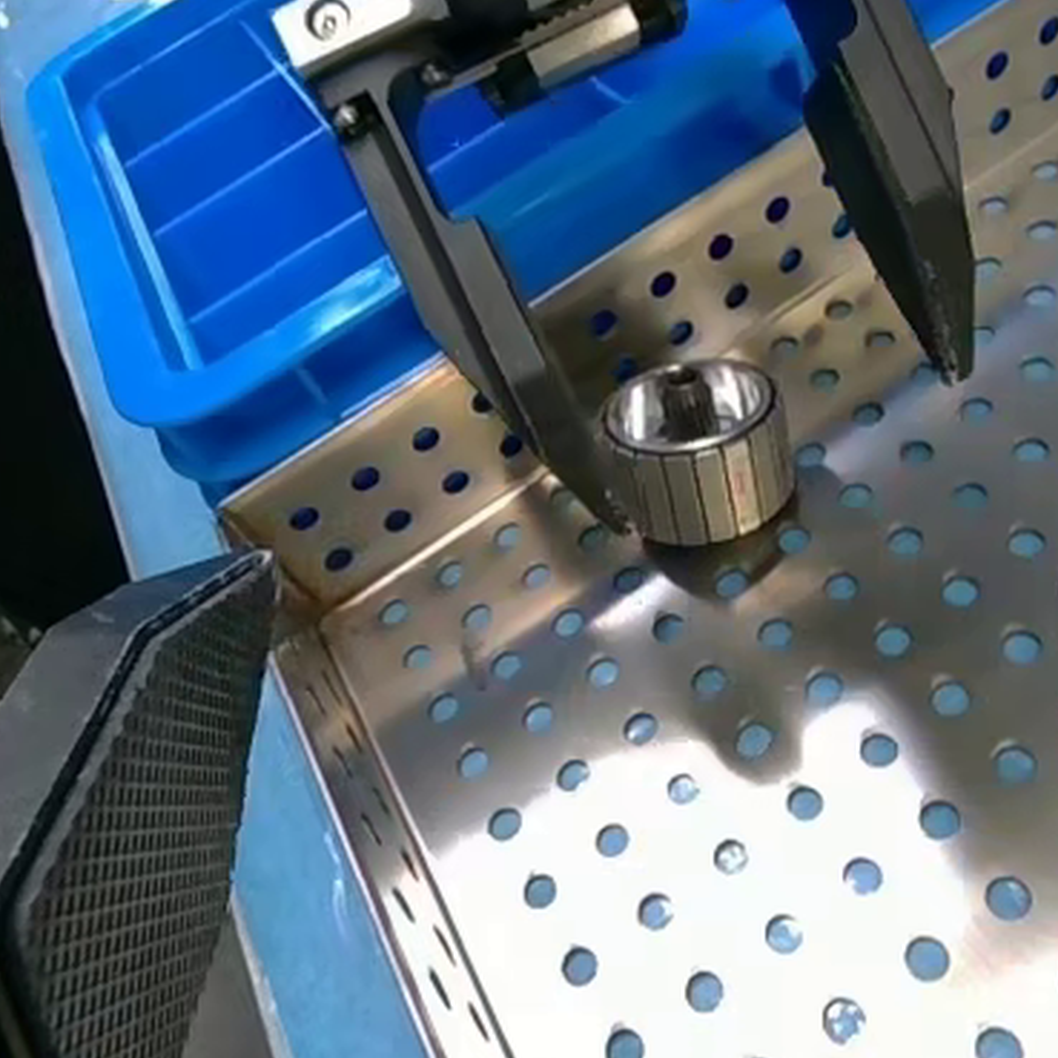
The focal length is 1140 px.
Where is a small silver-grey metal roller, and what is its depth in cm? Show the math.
Pixel: (695, 431)
Edge pixels: (681, 365), (716, 539)
Size in the image = √((716 − 681)² + (539 − 365)²) = 177 px
True size ≈ 3.4 cm
Distance = focal length × true size ÷ size in the image = 1140 × 3.4 ÷ 177 = 21.9 cm
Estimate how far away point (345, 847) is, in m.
0.185
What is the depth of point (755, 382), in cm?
21.5
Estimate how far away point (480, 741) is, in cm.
21.4
